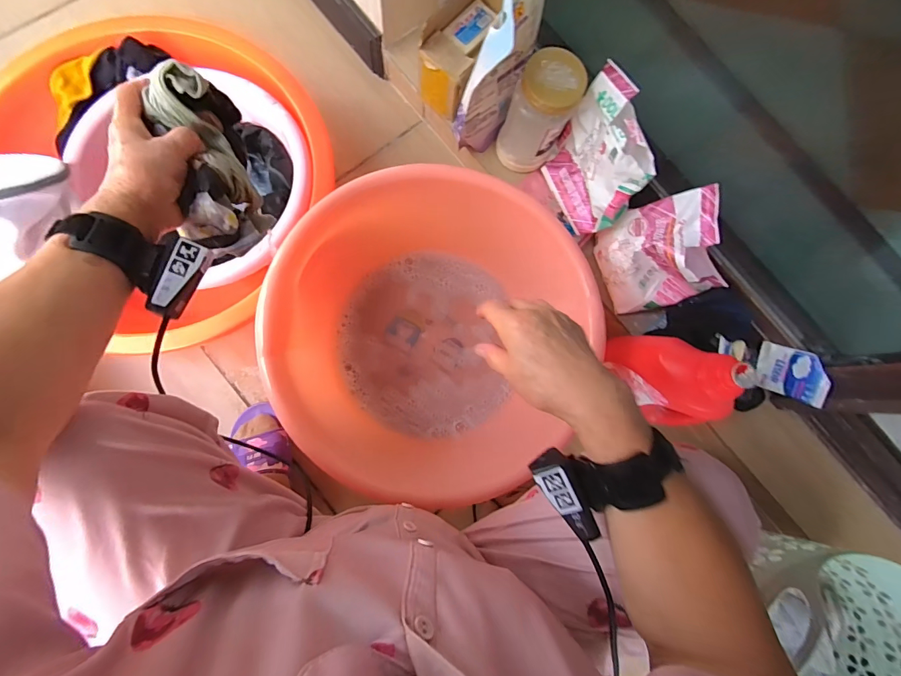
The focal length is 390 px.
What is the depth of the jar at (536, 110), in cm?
63.7
